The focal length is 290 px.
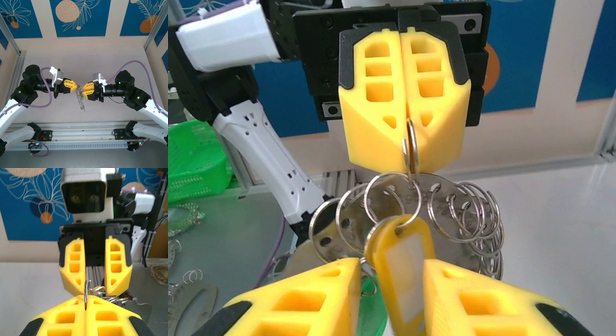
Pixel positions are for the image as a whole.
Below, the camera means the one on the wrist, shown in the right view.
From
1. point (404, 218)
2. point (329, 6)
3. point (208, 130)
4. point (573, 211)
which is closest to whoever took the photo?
point (404, 218)

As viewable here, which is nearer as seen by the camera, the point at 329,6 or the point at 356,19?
the point at 356,19

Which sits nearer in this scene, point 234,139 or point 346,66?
point 346,66

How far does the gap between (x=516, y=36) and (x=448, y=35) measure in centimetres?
62.5

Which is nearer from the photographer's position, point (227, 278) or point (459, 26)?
point (459, 26)

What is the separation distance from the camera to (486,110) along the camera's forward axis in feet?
2.429

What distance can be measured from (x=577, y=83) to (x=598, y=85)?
59mm

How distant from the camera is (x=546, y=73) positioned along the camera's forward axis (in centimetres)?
69.7

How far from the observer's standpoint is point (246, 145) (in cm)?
40.9

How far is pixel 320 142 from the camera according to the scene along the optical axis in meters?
0.748

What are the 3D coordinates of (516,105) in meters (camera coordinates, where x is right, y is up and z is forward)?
(0.320, 0.162, 0.740)

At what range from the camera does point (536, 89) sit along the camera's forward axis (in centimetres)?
72.0

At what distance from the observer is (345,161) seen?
2.585 feet

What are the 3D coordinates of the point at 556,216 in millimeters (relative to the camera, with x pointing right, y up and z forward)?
(344, -101, 602)

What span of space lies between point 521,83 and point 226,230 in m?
0.780

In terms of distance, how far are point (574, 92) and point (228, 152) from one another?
2.940ft

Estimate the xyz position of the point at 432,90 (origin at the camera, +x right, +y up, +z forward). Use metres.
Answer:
(0.015, 0.029, 0.109)

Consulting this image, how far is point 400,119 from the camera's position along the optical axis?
9.7 centimetres

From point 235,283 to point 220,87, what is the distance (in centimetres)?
36.0

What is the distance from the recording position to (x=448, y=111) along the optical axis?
99 millimetres

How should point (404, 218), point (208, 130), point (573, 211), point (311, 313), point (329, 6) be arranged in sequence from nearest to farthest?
point (311, 313), point (404, 218), point (329, 6), point (573, 211), point (208, 130)

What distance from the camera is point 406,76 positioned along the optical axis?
10.8cm

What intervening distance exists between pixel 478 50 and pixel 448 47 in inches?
2.02
